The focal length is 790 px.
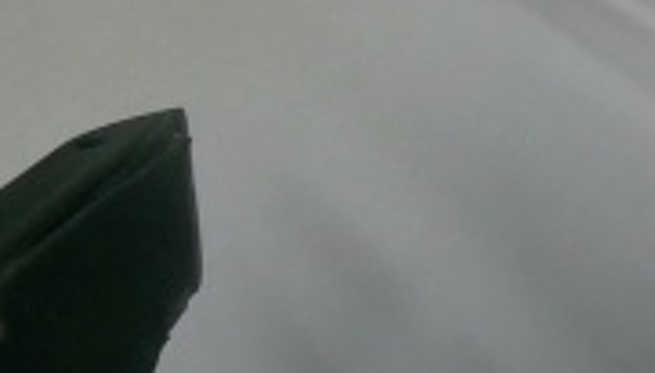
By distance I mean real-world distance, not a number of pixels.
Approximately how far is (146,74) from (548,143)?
9.1 cm

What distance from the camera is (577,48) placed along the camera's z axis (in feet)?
0.56

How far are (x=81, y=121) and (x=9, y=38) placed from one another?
0.113ft

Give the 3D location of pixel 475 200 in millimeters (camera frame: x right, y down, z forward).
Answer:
(29, 3, 154)

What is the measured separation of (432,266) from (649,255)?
1.61 inches

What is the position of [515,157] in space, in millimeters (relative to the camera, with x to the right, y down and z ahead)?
(38, -6, 158)

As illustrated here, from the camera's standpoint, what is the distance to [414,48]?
6.98 inches

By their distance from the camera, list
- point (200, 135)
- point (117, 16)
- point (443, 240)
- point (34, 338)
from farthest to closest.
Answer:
point (117, 16), point (200, 135), point (443, 240), point (34, 338)

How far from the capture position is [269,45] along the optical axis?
18.5cm

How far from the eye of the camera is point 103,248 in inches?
2.81

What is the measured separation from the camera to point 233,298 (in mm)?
153

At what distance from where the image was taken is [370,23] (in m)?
0.18

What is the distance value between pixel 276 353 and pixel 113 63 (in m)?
0.08

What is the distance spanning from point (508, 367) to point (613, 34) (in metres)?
0.08

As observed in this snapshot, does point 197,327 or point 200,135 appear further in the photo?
point 200,135

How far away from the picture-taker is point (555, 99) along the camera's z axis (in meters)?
0.16

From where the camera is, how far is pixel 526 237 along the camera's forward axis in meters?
0.15

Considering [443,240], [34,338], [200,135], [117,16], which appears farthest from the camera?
[117,16]

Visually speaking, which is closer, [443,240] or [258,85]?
[443,240]

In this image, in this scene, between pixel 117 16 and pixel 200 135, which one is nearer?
pixel 200 135

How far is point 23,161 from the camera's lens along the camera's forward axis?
7.00 inches

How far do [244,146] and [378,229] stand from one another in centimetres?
3.5

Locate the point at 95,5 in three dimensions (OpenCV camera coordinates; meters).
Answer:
(-0.054, -0.044, 0.201)
